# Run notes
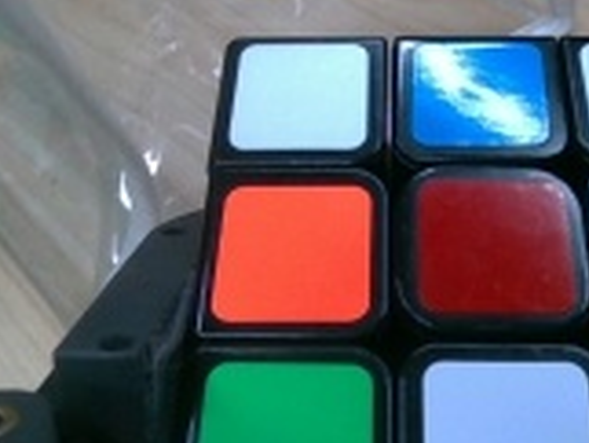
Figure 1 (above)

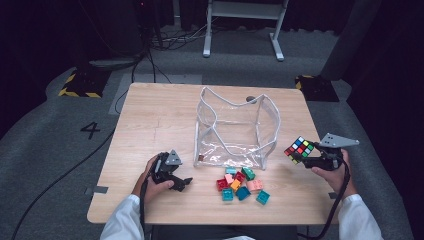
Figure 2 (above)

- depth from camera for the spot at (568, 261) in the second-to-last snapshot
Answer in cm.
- 7.7 centimetres
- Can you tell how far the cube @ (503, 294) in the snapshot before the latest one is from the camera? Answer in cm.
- 7.6 centimetres
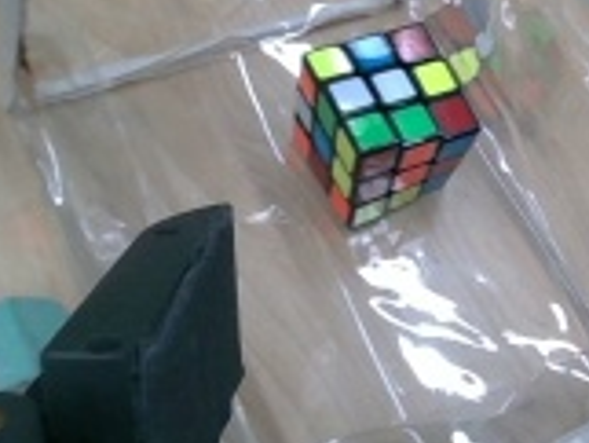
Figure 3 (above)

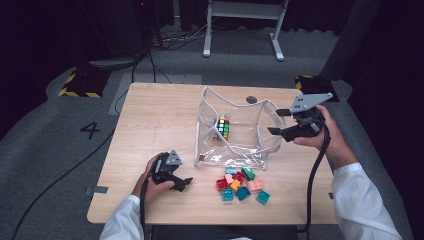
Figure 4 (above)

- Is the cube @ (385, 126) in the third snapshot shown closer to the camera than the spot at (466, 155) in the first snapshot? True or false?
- false
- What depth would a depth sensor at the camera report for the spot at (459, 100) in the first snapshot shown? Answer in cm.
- 8.9 centimetres
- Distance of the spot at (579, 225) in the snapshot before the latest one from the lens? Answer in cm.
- 36.4 centimetres
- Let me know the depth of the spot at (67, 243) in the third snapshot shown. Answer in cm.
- 33.6 centimetres
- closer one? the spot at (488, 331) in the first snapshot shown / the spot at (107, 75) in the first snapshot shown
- the spot at (488, 331) in the first snapshot shown
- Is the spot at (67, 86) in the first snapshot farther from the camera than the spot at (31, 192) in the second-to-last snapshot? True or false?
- false
